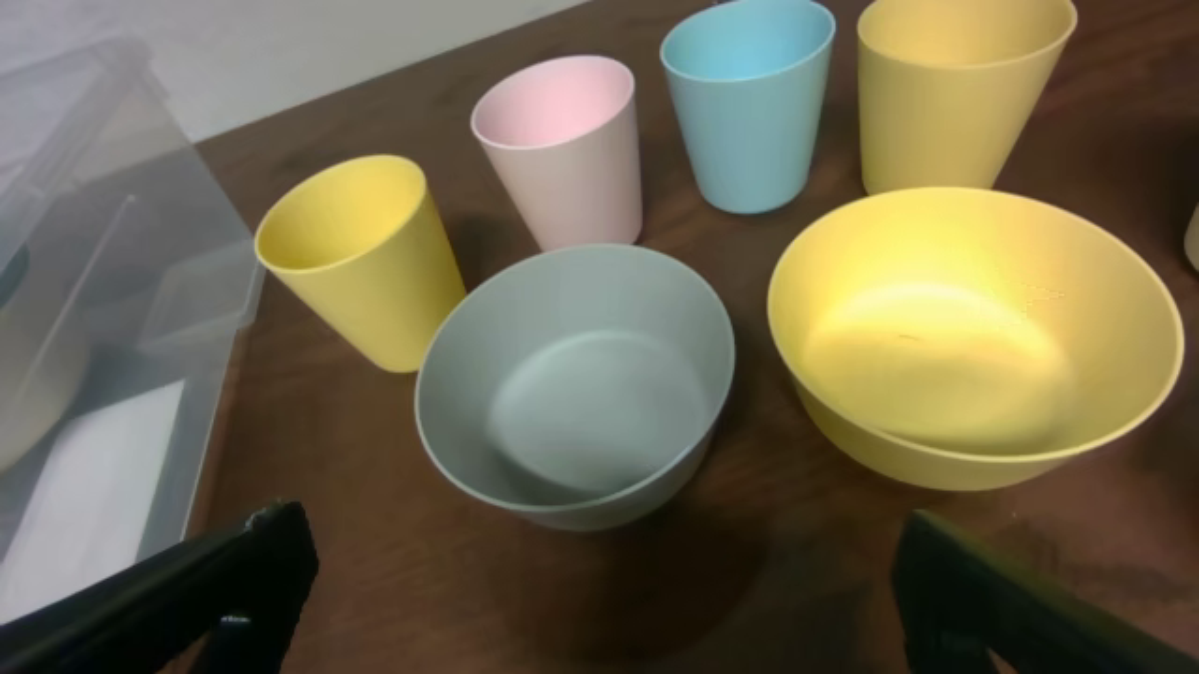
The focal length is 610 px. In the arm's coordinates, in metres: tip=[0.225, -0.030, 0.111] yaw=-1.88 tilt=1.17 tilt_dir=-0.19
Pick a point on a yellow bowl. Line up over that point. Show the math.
Yellow bowl: pixel (976, 326)
Spot straight below the gripper: below the image
Error right in the image: about 0.126 m
Error up in the image: about 0.128 m
Image right, in the arm's axes = (cos(yaw), sin(yaw)) = (cos(-1.88), sin(-1.88)) = (-0.304, -0.953)
Image up, in the arm's axes = (-sin(yaw), cos(yaw)) = (0.953, -0.304)
Move = error right * image right + error up * image up = 0.126 * (-0.304, -0.953) + 0.128 * (0.953, -0.304) = (0.084, -0.159) m
Goal = tip + move = (0.225, -0.030) + (0.084, -0.159) = (0.309, -0.189) m
Distance to move = sqrt(0.084^2 + (-0.159)^2) = 0.180 m
Lined up before moving (within 0.02 m)? 0.180 >= 0.02, so no
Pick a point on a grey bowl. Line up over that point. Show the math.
Grey bowl: pixel (576, 373)
Spot straight below the gripper: below the image
Error right in the image: about -0.040 m
Error up in the image: about 0.133 m
Image right, in the arm's axes = (cos(yaw), sin(yaw)) = (cos(-1.88), sin(-1.88)) = (-0.304, -0.953)
Image up, in the arm's axes = (-sin(yaw), cos(yaw)) = (0.953, -0.304)
Move = error right * image right + error up * image up = -0.040 * (-0.304, -0.953) + 0.133 * (0.953, -0.304) = (0.139, -0.002) m
Goal = tip + move = (0.225, -0.030) + (0.139, -0.002) = (0.364, -0.032) m
Distance to move = sqrt(0.139^2 + (-0.002)^2) = 0.139 m
Lined up before moving (within 0.02 m)? 0.139 >= 0.02, so no
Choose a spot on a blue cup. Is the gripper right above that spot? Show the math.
Blue cup: pixel (746, 49)
Spot straight below the gripper: below the image
Error right in the image: about 0.062 m
Error up in the image: about 0.271 m
Image right, in the arm's axes = (cos(yaw), sin(yaw)) = (cos(-1.88), sin(-1.88)) = (-0.304, -0.953)
Image up, in the arm's axes = (-sin(yaw), cos(yaw)) = (0.953, -0.304)
Move = error right * image right + error up * image up = 0.062 * (-0.304, -0.953) + 0.271 * (0.953, -0.304) = (0.239, -0.141) m
Goal = tip + move = (0.225, -0.030) + (0.239, -0.141) = (0.464, -0.171) m
Distance to move = sqrt(0.239^2 + (-0.141)^2) = 0.277 m
Lined up (within 0.02 m)? 0.277 >= 0.02, so no
